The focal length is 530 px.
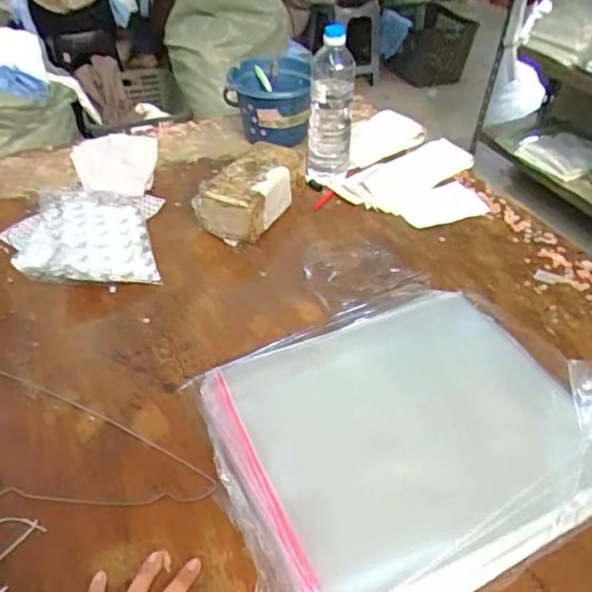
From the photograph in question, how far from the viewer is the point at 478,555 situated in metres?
0.485

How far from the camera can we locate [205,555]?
1.686 ft

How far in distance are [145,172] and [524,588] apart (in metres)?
0.809

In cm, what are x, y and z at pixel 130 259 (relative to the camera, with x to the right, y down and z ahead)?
(-24.4, -5.5, 77.6)

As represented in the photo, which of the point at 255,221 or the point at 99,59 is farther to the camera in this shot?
the point at 99,59

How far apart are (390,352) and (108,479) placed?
0.356 m

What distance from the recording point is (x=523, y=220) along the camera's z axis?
0.901 metres

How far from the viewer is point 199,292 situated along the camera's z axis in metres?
0.773

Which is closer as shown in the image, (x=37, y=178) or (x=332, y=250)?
(x=332, y=250)

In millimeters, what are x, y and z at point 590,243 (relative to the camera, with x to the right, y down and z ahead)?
(1115, -199, 1996)

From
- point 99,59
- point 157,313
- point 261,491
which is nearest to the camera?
point 261,491

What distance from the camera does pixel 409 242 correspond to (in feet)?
2.792

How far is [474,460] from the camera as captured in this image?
0.559m

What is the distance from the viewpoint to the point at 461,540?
0.493m

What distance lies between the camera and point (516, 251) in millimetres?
843

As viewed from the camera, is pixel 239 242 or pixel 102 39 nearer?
pixel 239 242

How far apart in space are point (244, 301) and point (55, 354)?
26.0cm

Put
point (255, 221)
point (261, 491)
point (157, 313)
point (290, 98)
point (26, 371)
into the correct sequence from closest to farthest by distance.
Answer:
1. point (261, 491)
2. point (26, 371)
3. point (157, 313)
4. point (255, 221)
5. point (290, 98)

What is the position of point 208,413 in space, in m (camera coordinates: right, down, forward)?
(-0.098, 0.133, 0.595)

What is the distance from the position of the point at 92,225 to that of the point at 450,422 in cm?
57.3

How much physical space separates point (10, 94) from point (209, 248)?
125.7cm

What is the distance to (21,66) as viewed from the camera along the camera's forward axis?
68.47 inches

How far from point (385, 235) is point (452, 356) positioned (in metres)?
0.272
